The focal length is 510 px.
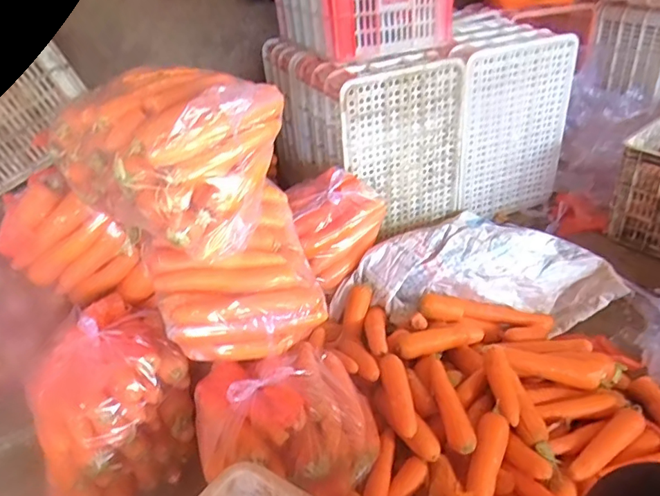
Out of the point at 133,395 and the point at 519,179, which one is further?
the point at 519,179

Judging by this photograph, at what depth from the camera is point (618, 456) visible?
0.876 meters

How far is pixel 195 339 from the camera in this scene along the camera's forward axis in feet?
2.553

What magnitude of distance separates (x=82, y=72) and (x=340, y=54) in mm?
861

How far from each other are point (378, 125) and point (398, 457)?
32.37 inches

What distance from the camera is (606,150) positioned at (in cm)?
174.8

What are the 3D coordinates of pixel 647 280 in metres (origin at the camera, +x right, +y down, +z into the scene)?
(0.943, 0.097, 1.514)

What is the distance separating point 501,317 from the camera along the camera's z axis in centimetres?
118.4

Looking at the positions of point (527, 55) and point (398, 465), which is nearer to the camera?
point (398, 465)

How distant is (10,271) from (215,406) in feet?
1.845

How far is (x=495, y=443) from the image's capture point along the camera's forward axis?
2.730ft

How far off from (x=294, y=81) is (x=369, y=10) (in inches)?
12.22

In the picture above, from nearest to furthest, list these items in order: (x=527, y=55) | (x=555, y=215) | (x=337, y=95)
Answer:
1. (x=337, y=95)
2. (x=527, y=55)
3. (x=555, y=215)

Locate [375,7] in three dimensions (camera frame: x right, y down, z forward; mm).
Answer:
(123, -649, 1382)

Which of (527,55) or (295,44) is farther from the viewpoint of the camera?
(295,44)

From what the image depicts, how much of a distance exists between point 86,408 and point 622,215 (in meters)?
1.485

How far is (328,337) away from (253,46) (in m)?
1.506

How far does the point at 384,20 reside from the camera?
1.401 meters

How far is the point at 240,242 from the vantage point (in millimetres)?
819

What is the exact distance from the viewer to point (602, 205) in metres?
1.603

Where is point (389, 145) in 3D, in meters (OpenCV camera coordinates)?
(0.162, -0.276, 1.380)

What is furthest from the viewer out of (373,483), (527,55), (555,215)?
(555,215)

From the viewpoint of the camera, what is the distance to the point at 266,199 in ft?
3.031
